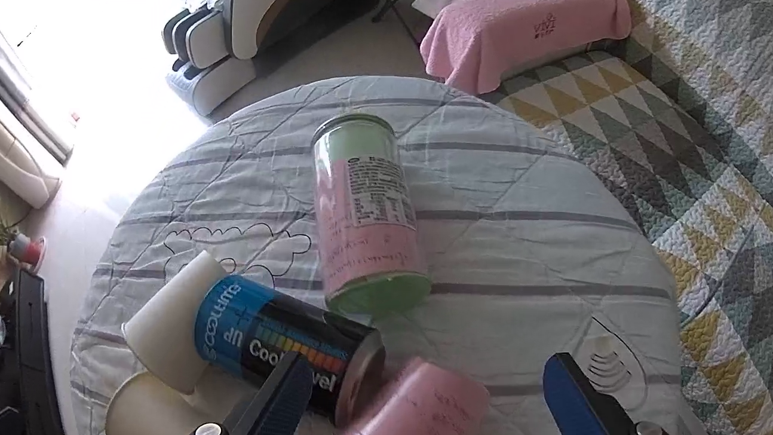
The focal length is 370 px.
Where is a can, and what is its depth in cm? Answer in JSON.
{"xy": [374, 272], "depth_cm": 19.7}
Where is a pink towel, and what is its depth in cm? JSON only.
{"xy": [484, 35], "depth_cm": 64.5}
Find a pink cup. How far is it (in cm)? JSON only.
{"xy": [417, 432], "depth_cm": 16.5}
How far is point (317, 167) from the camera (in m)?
0.245
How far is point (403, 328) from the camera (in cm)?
24.3
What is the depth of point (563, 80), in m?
0.799
